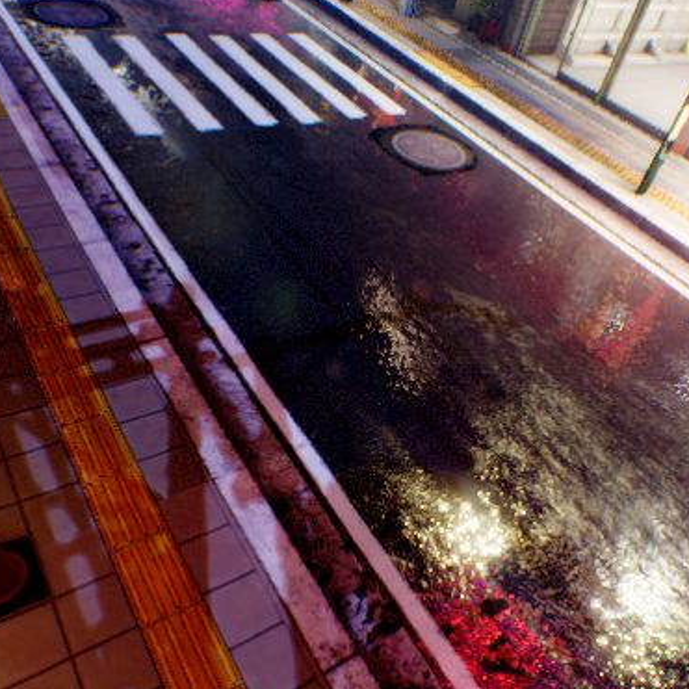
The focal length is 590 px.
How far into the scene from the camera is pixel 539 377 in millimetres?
5338

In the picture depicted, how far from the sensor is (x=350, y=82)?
9970 millimetres

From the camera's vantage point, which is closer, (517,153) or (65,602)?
(65,602)

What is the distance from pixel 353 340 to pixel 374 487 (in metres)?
1.56

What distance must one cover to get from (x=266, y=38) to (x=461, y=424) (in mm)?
8700

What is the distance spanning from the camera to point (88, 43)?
9.28 m

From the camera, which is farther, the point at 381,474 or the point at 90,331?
the point at 90,331

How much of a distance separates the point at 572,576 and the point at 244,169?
5668 millimetres

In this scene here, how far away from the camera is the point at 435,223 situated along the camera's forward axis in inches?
280

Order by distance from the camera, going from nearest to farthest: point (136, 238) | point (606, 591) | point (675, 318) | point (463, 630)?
point (463, 630) < point (606, 591) < point (136, 238) < point (675, 318)

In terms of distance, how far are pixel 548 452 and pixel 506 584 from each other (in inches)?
51.6

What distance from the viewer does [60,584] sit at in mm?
3131

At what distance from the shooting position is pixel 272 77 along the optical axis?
377 inches

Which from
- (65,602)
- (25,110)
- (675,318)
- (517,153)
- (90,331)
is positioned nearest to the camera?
(65,602)

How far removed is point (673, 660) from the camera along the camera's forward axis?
3.50 metres

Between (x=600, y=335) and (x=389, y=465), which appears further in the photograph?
(x=600, y=335)

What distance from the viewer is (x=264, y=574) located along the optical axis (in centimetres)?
333

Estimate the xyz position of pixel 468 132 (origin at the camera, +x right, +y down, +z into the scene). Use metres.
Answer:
(1.91, -3.13, 9.30)

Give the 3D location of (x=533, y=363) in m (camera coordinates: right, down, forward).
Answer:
(1.78, 0.20, 5.49)

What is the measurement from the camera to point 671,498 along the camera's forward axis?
14.8 ft

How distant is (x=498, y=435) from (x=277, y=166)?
14.7 feet

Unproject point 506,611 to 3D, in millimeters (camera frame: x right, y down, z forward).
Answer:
(1036, 1713, 3589)

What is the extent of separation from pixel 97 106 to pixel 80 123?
519mm
